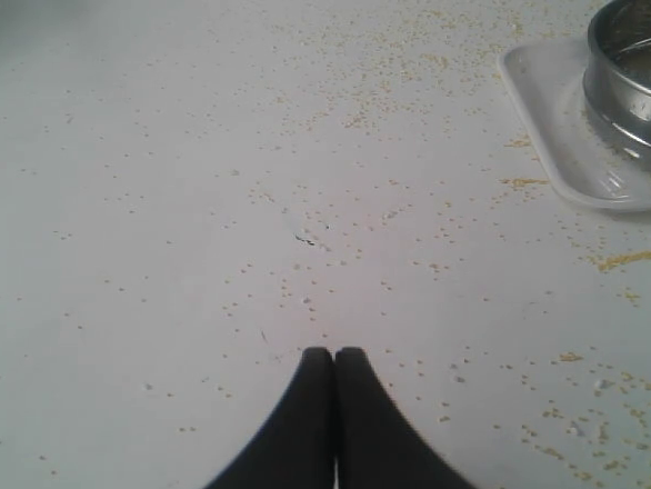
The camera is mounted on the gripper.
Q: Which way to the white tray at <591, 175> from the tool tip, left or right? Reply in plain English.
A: The answer is right.
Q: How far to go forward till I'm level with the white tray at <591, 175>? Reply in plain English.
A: Estimated 0.229 metres.
